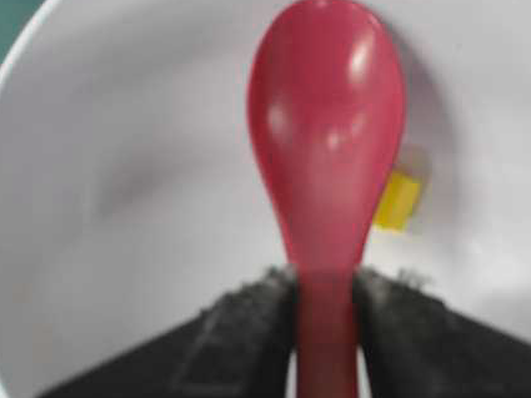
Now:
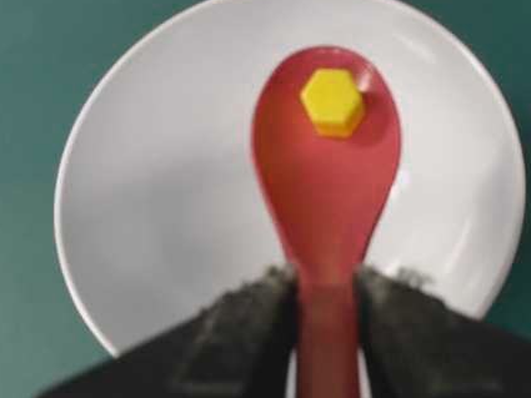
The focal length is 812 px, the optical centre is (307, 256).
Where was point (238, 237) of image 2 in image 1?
[233, 236]
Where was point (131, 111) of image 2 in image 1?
[71, 84]
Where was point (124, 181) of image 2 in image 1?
[68, 185]
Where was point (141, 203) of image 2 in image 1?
[96, 209]
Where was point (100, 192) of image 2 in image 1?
[33, 215]
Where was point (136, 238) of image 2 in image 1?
[91, 263]
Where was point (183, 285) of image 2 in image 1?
[159, 317]
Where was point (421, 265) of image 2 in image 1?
[487, 315]
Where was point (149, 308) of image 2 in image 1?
hidden
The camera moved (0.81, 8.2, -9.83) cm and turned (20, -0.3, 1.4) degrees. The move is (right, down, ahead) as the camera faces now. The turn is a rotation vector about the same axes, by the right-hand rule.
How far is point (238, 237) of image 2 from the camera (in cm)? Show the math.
Same point in image 1: (233, 236)
Lens distortion: small
Without the rotation = (233, 236) rotated by (-20, 0.3, -1.4) degrees = (237, 531)
Parallax in y = 531 - 237 = 294 px
Pixels from centre = 531 - 256 = 275 px
Depth = (focal length * move down - pixels from centre * move ahead) / parallax = (812 * 8.2 - 275 * (-9.83)) / 294 = (6658.4 - (-2703.25)) / 294 = 9361.65 / 294 = 31.8 cm
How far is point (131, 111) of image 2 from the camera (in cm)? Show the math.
Same point in image 1: (71, 84)
Lens distortion: small
Without the rotation = (71, 84) rotated by (-20, 0.3, -1.4) degrees = (78, 376)
Parallax in y = 376 - 111 = 265 px
Pixels from centre = 376 - 256 = 120 px
Depth = (focal length * move down - pixels from centre * move ahead) / parallax = (812 * 8.2 - 120 * (-9.83)) / 265 = (6658.4 - (-1179.6)) / 265 = 7838 / 265 = 29.6 cm
